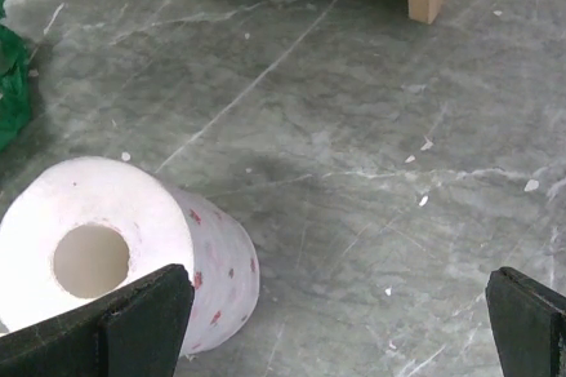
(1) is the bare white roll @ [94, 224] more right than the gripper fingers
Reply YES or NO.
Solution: NO.
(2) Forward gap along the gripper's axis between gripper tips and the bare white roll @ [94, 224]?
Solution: 3.0 inches.
